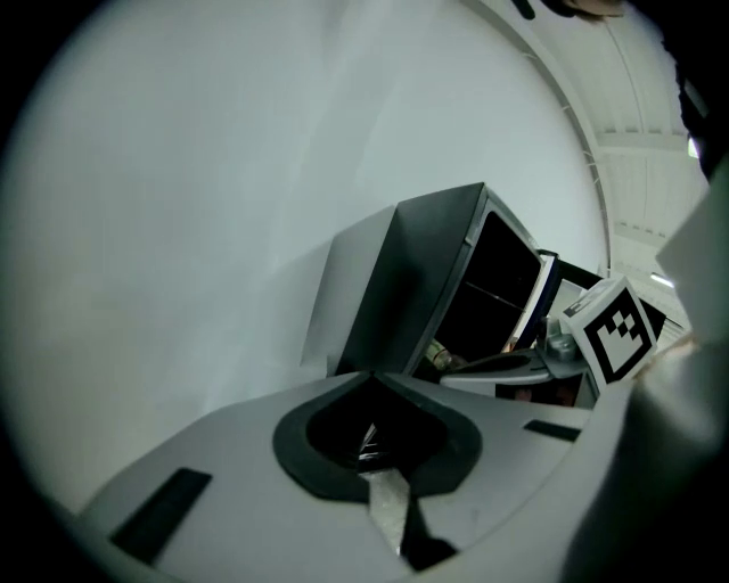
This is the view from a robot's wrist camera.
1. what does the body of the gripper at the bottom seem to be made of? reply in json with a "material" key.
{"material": "plastic"}
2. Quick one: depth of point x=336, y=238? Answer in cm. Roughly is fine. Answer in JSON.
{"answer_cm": 55}
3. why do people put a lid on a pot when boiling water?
a lid traps the heat so the water boils faster.
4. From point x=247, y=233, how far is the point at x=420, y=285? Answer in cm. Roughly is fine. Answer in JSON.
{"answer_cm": 45}
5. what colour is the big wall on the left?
it's a pale, whitish grey.
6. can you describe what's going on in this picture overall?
it's a round fisheye view looking over a grey plastic gripper body towards a dark, boxy object with an open-looking black front. a plain pale wall fills much of the view, and some cluttered items sit off to the right under a white ceiling.
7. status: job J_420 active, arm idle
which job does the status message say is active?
the active job is J_420.
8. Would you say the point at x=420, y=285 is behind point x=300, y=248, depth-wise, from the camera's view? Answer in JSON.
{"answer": false}
